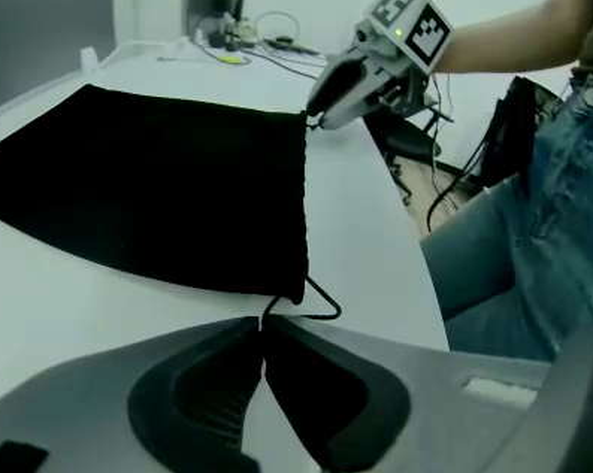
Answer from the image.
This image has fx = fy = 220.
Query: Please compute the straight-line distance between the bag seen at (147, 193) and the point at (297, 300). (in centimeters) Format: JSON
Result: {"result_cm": 13.1}
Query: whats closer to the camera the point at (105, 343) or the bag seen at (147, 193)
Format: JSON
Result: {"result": "point at (105, 343)"}
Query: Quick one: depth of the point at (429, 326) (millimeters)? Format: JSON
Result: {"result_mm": 145}
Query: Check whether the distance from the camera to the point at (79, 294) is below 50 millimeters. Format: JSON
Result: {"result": false}
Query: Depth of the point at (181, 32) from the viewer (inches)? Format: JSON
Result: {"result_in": 23.2}
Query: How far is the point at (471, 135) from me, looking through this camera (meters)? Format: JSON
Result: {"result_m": 1.955}
